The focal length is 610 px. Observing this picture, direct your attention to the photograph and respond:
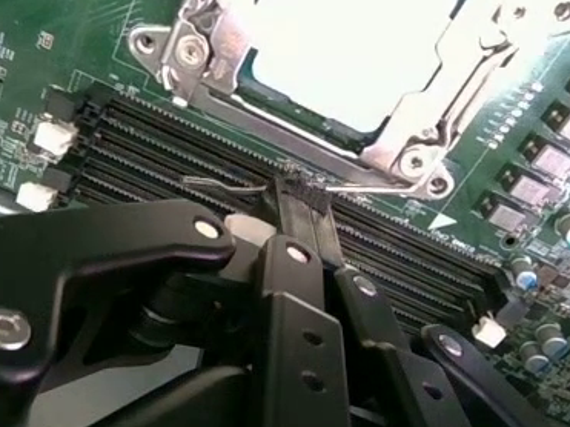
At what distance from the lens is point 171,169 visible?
0.595ft

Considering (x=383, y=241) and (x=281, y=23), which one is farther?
(x=383, y=241)

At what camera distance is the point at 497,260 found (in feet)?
0.66

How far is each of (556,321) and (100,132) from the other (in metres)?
0.16

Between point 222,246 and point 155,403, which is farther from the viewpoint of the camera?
point 222,246

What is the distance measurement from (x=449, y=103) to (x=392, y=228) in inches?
1.68

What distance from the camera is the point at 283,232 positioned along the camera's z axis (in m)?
0.13

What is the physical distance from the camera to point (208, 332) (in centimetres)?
11.1

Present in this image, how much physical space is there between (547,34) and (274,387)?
13.1cm

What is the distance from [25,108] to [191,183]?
0.174 ft

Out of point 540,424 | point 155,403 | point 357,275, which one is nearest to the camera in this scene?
point 155,403

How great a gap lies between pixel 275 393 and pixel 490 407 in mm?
50

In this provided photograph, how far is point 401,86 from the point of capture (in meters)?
0.17

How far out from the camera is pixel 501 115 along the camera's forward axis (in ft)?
0.58

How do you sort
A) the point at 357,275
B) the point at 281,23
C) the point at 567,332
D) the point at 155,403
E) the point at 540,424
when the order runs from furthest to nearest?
the point at 567,332 > the point at 281,23 > the point at 357,275 > the point at 540,424 > the point at 155,403

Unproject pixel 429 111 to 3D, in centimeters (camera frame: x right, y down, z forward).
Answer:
(3.9, -2.7, 16.9)

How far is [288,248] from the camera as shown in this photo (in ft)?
0.41

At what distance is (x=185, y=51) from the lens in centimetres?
16.1

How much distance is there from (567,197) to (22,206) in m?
0.17

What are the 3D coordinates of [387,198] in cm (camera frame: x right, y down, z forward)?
(3.1, -0.4, 19.0)

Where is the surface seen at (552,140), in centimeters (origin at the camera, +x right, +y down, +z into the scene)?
(7.6, -2.1, 17.9)

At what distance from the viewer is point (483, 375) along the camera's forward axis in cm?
11.7

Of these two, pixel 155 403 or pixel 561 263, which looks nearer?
pixel 155 403
